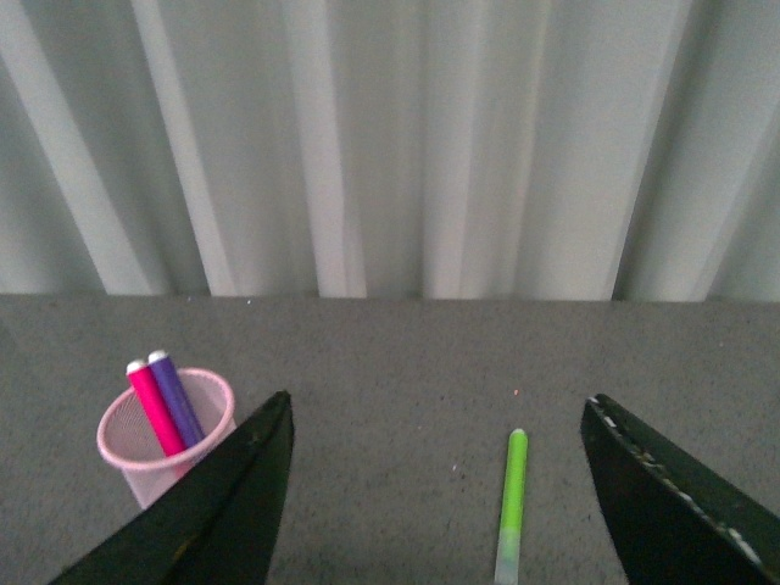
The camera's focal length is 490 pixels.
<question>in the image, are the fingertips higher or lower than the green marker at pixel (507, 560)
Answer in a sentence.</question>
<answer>The fingertips are higher in the image.</answer>
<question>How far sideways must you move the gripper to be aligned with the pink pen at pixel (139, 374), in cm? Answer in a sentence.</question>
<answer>The off-center distance of the pink pen at pixel (139, 374) from the gripper centerline is 17.2 cm to the left.</answer>
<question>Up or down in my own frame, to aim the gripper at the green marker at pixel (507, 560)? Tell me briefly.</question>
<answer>The gripper should go down.</answer>
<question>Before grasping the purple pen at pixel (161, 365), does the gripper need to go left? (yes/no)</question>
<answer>yes</answer>
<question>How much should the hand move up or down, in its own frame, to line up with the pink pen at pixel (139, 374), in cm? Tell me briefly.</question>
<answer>Move 13.0 cm down.</answer>
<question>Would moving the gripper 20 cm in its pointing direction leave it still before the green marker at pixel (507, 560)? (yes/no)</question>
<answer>no</answer>
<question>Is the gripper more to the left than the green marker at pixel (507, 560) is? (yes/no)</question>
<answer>yes</answer>
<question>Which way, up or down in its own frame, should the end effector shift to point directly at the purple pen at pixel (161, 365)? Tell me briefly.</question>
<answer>Move the gripper down.</answer>
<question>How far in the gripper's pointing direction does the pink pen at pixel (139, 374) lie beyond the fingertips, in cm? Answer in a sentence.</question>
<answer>The along-axis distance from the fingertips to the pink pen at pixel (139, 374) works out to 17.1 cm.</answer>
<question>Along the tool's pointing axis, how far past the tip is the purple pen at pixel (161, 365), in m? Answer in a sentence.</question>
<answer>To be level with the purple pen at pixel (161, 365), the gripper must still advance 0.179 m.</answer>
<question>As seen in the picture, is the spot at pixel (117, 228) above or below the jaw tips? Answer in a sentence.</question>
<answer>In the picture, the spot at pixel (117, 228) is above the jaw tips.</answer>
